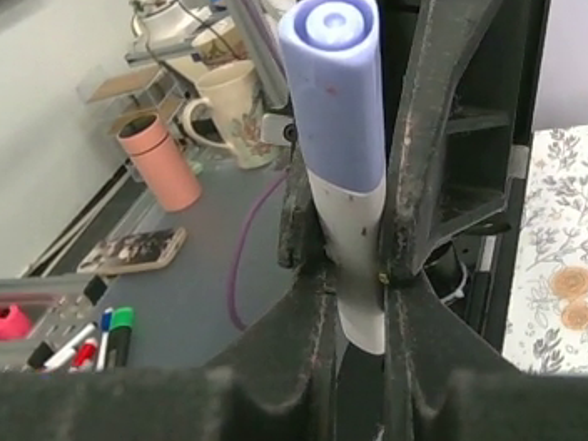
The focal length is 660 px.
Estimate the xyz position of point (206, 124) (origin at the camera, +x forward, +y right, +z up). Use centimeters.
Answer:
(99.8, -12.9, 14.5)

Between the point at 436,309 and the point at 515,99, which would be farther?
the point at 515,99

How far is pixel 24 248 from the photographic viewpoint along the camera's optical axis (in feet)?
8.483

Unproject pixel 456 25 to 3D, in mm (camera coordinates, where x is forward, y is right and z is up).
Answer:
(134, 35, 41)

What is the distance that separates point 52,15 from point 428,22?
9.204ft

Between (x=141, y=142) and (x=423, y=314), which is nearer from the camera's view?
(x=423, y=314)

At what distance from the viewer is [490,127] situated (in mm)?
157

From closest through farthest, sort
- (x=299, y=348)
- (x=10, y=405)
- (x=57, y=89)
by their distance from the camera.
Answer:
(x=10, y=405), (x=299, y=348), (x=57, y=89)

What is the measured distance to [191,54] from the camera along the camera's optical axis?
4.659 ft

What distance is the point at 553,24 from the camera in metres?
0.718

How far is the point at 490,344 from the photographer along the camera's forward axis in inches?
3.38

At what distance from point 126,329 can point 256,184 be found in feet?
0.900

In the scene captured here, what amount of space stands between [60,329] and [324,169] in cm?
80.4

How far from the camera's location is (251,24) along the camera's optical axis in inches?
31.85

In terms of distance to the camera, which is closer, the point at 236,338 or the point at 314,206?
the point at 236,338

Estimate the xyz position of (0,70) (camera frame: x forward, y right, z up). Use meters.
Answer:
(2.469, -1.053, 0.545)

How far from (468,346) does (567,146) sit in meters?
0.713

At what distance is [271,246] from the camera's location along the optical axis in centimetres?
81.4

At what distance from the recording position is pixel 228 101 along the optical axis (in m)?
0.915

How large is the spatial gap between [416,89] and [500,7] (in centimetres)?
3.7

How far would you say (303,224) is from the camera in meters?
0.123

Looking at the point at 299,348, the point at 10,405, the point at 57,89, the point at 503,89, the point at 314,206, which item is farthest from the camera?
the point at 57,89

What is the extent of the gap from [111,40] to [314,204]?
117.66 inches
